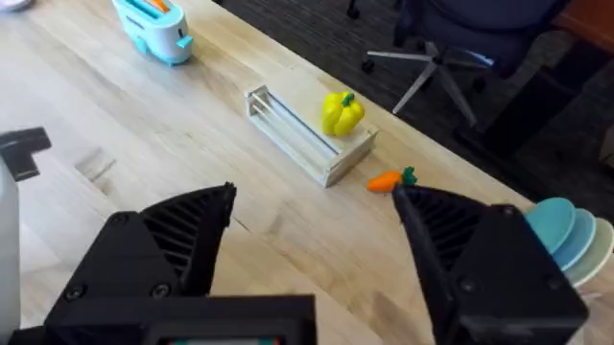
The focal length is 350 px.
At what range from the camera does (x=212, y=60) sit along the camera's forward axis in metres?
0.65

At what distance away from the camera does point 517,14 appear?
1168 mm

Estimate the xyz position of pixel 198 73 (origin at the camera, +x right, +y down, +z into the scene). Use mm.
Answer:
(-203, -170, 634)

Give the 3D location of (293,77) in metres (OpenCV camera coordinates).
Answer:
(-0.029, -0.148, 0.573)

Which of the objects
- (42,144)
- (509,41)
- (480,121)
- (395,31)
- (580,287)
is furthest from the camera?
(480,121)

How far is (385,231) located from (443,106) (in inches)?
56.16

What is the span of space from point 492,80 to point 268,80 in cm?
173.2

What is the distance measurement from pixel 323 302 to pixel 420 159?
0.28 metres

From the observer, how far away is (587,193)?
62.17 inches

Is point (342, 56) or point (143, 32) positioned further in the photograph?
point (342, 56)

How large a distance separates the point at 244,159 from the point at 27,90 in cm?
38.4

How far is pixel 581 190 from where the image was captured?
1.58 metres

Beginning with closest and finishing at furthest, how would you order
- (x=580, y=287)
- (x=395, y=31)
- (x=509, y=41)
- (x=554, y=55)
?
(x=580, y=287) → (x=509, y=41) → (x=395, y=31) → (x=554, y=55)

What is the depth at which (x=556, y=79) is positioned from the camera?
1.25m

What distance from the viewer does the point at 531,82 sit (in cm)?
128.4

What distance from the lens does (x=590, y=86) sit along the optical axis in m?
1.93

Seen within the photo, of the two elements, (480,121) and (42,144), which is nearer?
(42,144)

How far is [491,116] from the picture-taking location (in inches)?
69.24

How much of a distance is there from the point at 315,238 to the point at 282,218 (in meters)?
0.06

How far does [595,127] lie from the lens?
1780 millimetres

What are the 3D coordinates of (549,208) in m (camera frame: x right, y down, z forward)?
(0.312, 0.054, 0.459)

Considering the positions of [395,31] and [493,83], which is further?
[493,83]

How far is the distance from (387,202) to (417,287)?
12.7 cm
